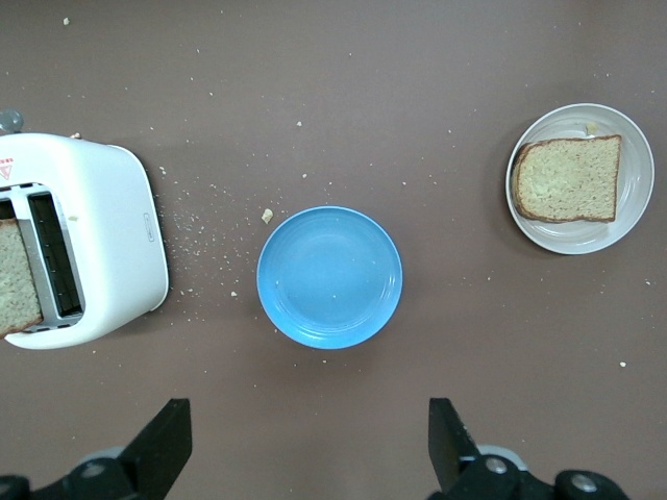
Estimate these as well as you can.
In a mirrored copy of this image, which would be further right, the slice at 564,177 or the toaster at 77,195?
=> The toaster
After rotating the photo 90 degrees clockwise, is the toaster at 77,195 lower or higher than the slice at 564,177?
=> Higher
